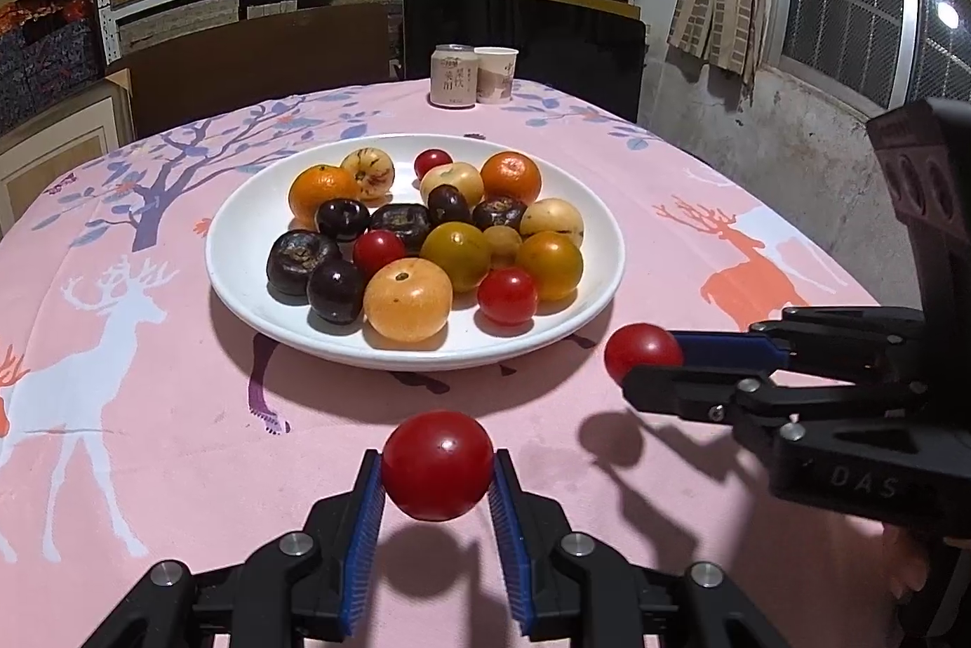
### Relative to the small red tomato at (439, 453), does the paper cup at (497, 60) belong to the foreground or the background of the shot?
1) the background 2) the foreground
1

### In an upside-down mirrored copy of this picture, flipped only top to bottom, which half holds the part of the white plate at (252, 219): left or right?
1) left 2) right
1

### Picture a shutter sliding down over the image from the top. Which gets covered first: the paper cup at (497, 60) or the cherry tomato at (642, 342)?
1) the paper cup 2) the cherry tomato
1

